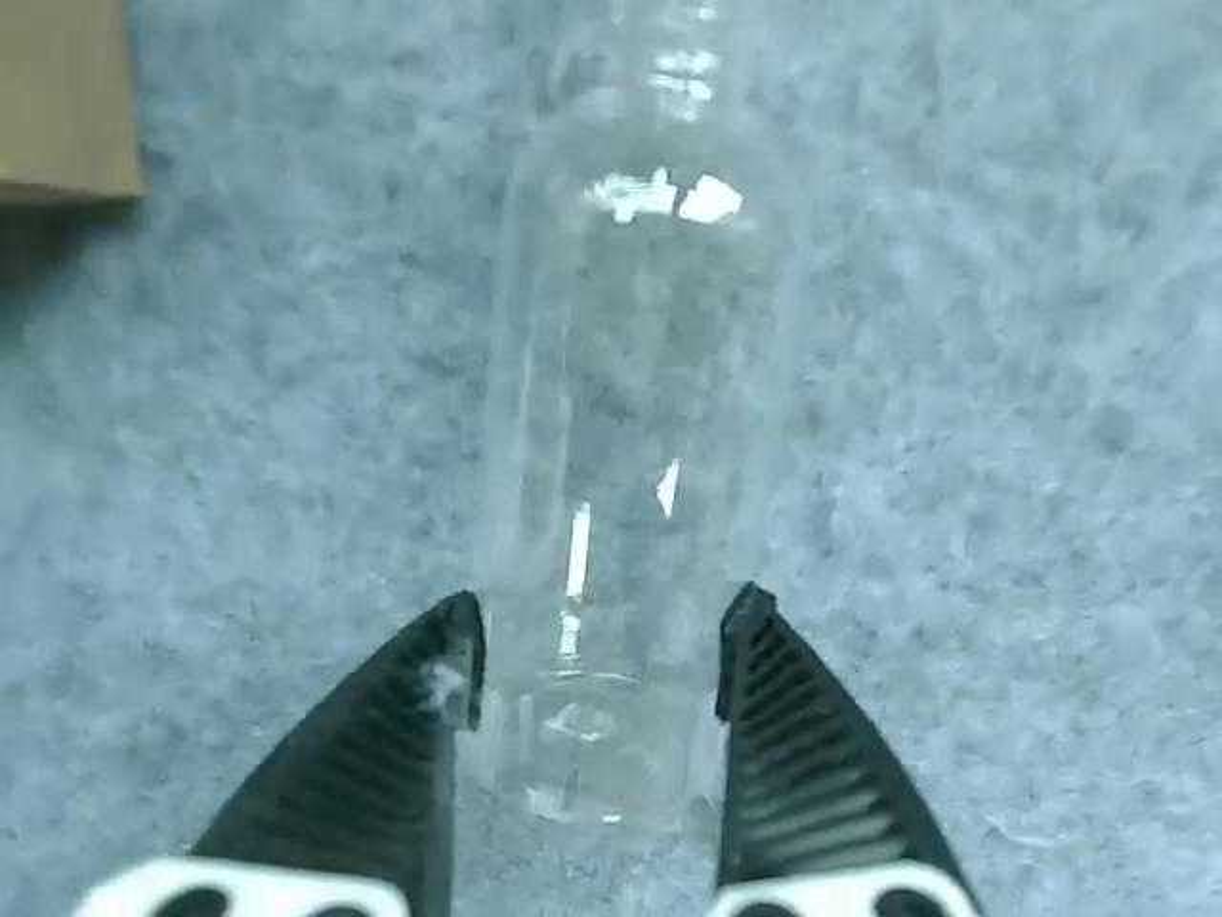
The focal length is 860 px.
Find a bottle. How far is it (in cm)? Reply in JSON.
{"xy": [638, 367], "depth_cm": 13.8}
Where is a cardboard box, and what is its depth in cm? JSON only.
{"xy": [69, 148], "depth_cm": 10.8}
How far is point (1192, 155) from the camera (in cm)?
13.3
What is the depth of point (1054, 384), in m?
0.14
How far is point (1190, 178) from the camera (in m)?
0.13
